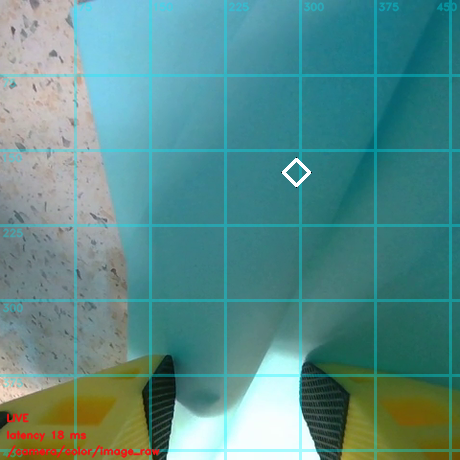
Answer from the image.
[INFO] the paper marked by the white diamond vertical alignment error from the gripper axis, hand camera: up 5cm
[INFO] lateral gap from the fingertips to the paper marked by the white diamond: right 1cm
